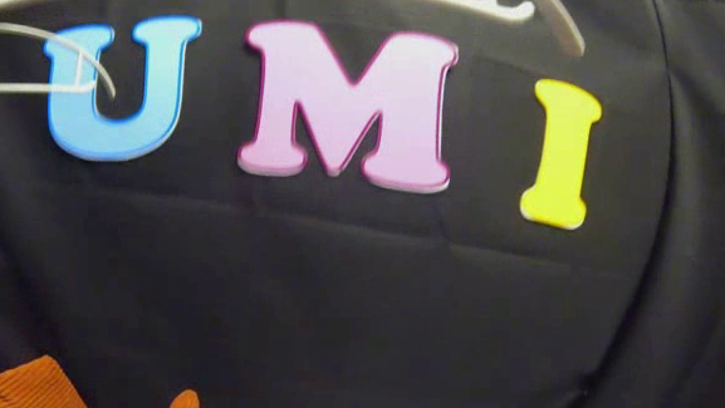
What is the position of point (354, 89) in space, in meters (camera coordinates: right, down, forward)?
(-0.002, -0.203, 0.617)

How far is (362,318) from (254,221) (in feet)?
0.81

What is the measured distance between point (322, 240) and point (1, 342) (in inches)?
29.26

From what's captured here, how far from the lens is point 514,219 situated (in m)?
0.66

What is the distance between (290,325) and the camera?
0.61 m

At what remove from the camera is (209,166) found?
23.30 inches

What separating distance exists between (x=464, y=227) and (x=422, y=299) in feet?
0.48

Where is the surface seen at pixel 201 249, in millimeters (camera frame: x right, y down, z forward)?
(-252, 79, 592)

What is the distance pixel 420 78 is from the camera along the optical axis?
62.9 cm

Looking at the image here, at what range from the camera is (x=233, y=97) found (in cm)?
59.4

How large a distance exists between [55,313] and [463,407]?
815 mm

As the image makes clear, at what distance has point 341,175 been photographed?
61.3 cm

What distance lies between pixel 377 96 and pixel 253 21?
24.5cm

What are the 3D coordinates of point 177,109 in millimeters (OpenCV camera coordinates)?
(-282, -180, 582)

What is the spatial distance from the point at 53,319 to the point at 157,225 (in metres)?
0.32

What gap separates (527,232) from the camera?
2.174 feet

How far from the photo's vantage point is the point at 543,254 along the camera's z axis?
67.1 centimetres

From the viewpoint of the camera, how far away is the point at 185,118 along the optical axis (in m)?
0.58
